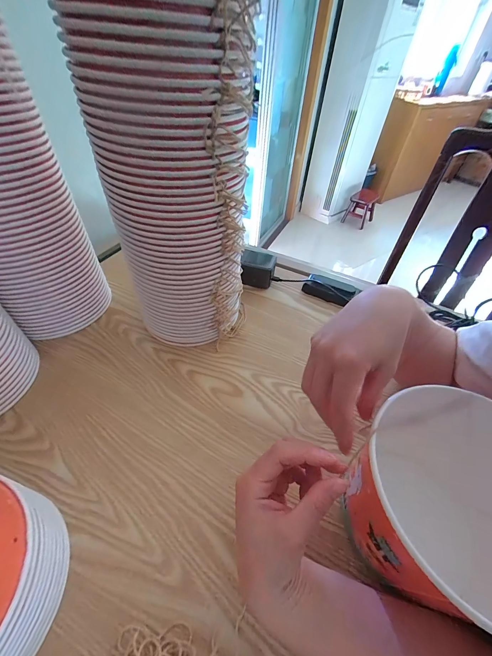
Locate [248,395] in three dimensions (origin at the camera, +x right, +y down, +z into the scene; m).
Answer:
(0.004, 0.095, 0.385)

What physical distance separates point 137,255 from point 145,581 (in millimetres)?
359

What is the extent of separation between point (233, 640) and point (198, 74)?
45.5cm

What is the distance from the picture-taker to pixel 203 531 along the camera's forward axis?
277 millimetres

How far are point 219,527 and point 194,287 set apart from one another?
0.293 metres

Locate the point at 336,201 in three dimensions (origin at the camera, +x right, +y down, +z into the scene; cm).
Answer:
(81.3, -113.6, 246.2)

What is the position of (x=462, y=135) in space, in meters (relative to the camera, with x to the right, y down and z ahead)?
(0.593, -0.526, 0.748)

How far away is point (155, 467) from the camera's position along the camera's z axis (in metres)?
0.314

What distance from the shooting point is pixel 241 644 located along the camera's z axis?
8.97 inches

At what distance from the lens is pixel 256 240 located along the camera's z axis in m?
2.429

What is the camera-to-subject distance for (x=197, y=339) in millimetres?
440

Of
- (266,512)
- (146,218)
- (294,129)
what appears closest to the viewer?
(266,512)

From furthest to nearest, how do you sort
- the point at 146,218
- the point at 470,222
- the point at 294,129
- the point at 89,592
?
the point at 294,129
the point at 470,222
the point at 146,218
the point at 89,592

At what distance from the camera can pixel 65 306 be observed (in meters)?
0.418

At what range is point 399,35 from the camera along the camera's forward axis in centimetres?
176.3

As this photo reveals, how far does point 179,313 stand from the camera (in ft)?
1.402

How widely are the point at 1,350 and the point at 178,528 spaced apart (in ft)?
0.971

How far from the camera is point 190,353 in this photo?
427 millimetres

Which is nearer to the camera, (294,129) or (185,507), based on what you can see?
(185,507)

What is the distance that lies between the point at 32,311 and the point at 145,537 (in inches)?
12.96

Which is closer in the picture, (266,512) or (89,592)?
(266,512)

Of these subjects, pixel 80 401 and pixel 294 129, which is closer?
pixel 80 401

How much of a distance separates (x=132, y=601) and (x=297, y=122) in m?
2.864
